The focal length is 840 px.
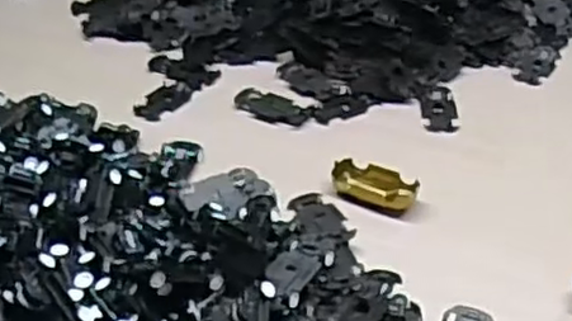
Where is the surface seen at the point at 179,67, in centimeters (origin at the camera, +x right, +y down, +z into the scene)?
(-9.4, -8.2, 75.3)

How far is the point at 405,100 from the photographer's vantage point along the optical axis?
710mm

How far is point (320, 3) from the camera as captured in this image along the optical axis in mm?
752

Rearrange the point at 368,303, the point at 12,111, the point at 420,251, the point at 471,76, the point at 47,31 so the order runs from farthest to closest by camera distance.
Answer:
1. the point at 47,31
2. the point at 471,76
3. the point at 12,111
4. the point at 420,251
5. the point at 368,303

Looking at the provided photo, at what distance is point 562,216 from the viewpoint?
588mm

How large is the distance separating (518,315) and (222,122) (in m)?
0.29

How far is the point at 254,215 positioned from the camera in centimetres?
55.3

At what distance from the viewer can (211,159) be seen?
64.6 centimetres

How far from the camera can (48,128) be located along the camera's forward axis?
62.3 cm

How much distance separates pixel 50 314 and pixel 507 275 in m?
0.28

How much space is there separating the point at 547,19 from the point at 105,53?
419 mm

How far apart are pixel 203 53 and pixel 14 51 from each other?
174 mm

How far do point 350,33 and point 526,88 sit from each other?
16.2 cm

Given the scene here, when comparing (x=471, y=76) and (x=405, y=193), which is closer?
(x=405, y=193)

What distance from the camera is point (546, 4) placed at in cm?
81.2

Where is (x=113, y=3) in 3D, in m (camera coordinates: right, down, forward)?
(-0.170, -0.155, 0.844)

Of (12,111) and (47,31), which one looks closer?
(12,111)

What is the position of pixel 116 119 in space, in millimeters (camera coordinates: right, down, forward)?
(-136, -33, 687)

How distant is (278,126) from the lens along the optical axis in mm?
683

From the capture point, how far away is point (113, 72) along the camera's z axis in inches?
29.35

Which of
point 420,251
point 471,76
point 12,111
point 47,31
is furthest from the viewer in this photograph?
point 47,31

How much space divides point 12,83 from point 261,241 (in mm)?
309
